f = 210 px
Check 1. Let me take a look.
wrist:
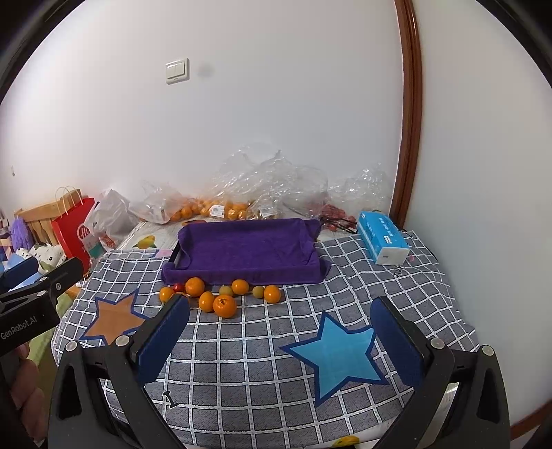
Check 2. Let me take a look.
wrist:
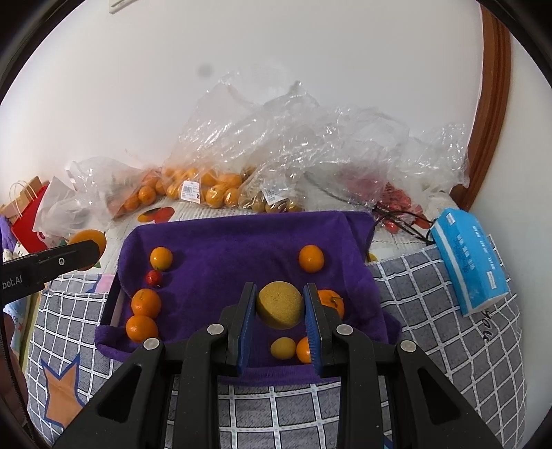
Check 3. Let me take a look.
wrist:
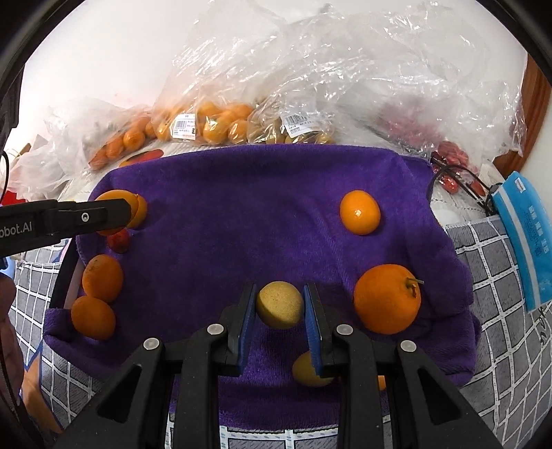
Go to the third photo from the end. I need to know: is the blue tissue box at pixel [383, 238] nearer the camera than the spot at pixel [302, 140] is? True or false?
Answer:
True.
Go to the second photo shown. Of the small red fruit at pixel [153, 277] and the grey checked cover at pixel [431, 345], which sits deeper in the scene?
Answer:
small red fruit
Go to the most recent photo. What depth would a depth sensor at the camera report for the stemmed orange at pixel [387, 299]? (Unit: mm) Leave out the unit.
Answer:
101
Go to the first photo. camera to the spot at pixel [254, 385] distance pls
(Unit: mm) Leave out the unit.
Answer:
251
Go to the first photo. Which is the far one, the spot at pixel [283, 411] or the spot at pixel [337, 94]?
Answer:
spot at pixel [337, 94]
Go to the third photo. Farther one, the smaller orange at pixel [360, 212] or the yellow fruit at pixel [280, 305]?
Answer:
smaller orange
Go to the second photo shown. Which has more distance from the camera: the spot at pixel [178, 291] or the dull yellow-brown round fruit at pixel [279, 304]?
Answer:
spot at pixel [178, 291]
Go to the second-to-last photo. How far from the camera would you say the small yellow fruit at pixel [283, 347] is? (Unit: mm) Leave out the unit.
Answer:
189
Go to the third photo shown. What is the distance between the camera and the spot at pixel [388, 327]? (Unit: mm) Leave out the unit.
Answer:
101
